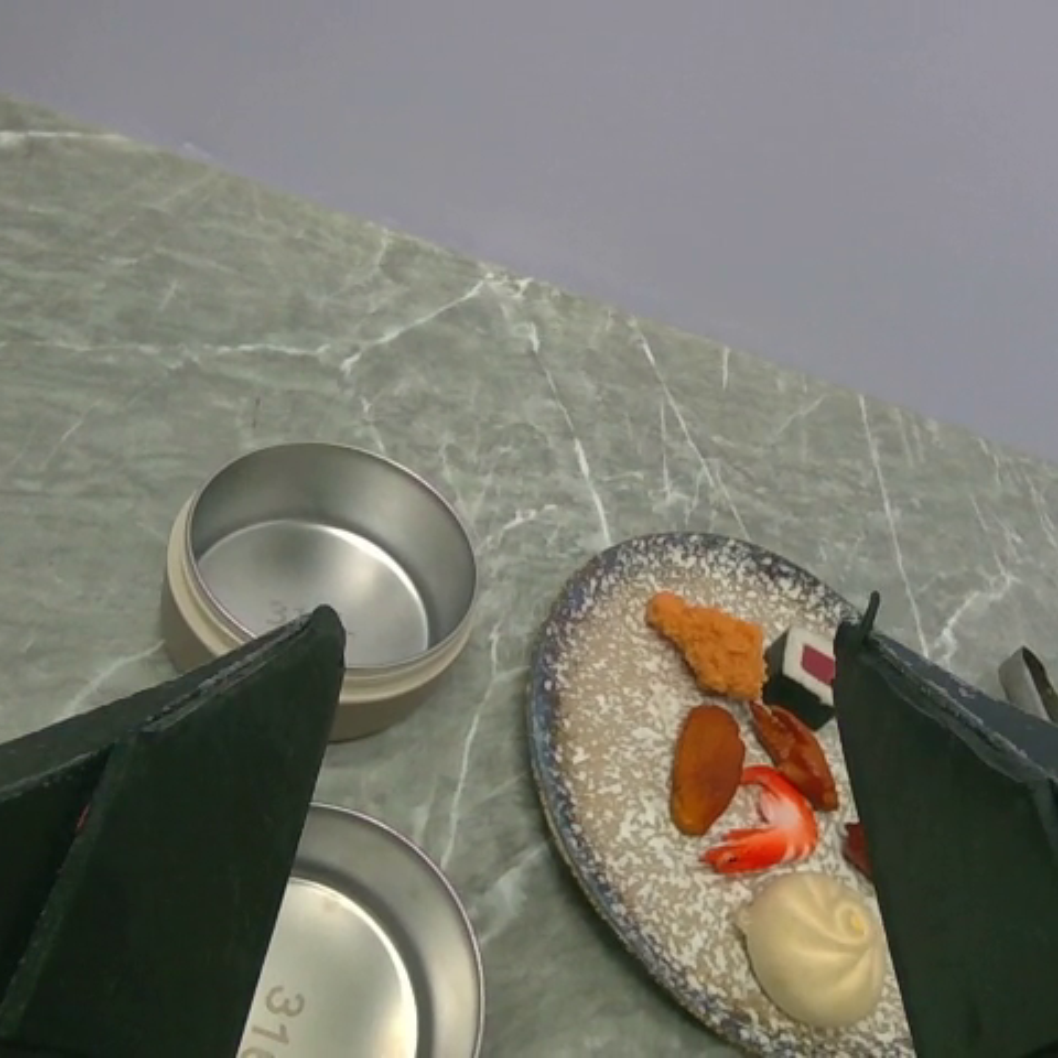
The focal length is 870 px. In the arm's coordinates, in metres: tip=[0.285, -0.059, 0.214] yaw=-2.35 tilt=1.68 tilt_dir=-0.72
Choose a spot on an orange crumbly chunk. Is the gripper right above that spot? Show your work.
Orange crumbly chunk: pixel (721, 649)
Where the gripper would land: (309, 991)
Gap right in the picture ≈ 0.148 m
Gap up in the picture ≈ 0.176 m
Picture right, in the arm's axes = (cos(yaw), sin(yaw)) = (cos(-2.35), sin(-2.35)) = (-0.703, -0.711)
Picture up, in the arm's axes = (-sin(yaw), cos(yaw)) = (0.711, -0.703)
Move = gap right × picture right + gap up × picture up = 0.148 × (-0.703, -0.711) + 0.176 × (0.711, -0.703) = (0.021, -0.229) m
Goal = tip + move = (0.285, -0.059) + (0.021, -0.229) = (0.306, -0.288) m
Length of the move = √(0.021² + (-0.229)²) = 0.230 m
Lined up (within 0.02 m)? 0.230 ≥ 0.02, so no
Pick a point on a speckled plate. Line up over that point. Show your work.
Speckled plate: pixel (613, 688)
Where the gripper would land: (309, 991)
Gap right in the picture ≈ 0.102 m
Gap up in the picture ≈ 0.151 m
Picture right, in the arm's axes = (cos(yaw), sin(yaw)) = (cos(-2.35), sin(-2.35)) = (-0.703, -0.711)
Picture up, in the arm's axes = (-sin(yaw), cos(yaw)) = (0.711, -0.703)
Move = gap right × picture right + gap up × picture up = 0.102 × (-0.703, -0.711) + 0.151 × (0.711, -0.703) = (0.036, -0.179) m
Goal = tip + move = (0.285, -0.059) + (0.036, -0.179) = (0.321, -0.238) m
Length of the move = √(0.036² + (-0.179)²) = 0.183 m
Lined up already (within 0.02 m)? 0.183 ≥ 0.02, so no
